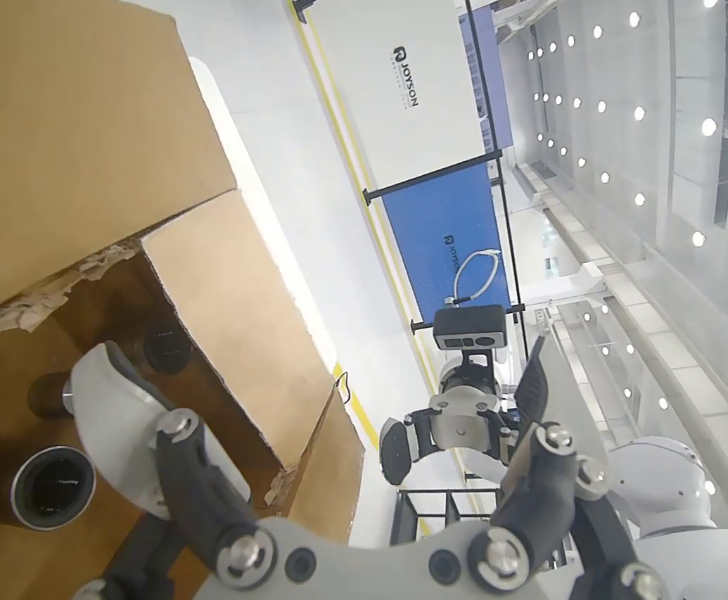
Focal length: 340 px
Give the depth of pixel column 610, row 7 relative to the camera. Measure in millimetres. 4993 mm.
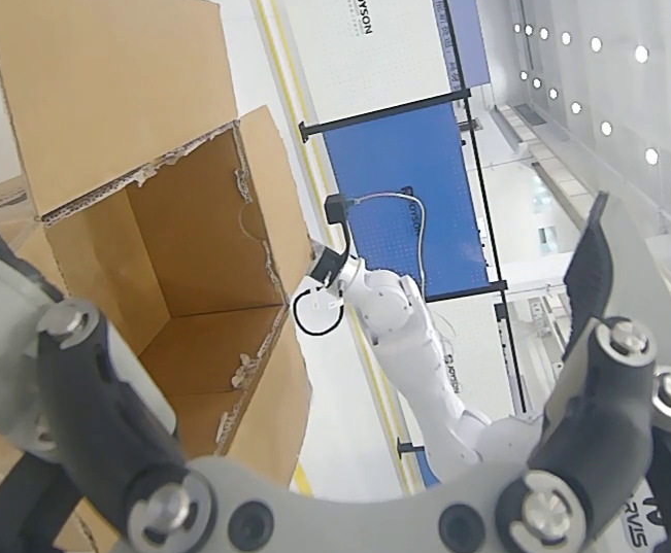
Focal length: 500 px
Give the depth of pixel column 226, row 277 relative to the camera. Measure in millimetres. 595 mm.
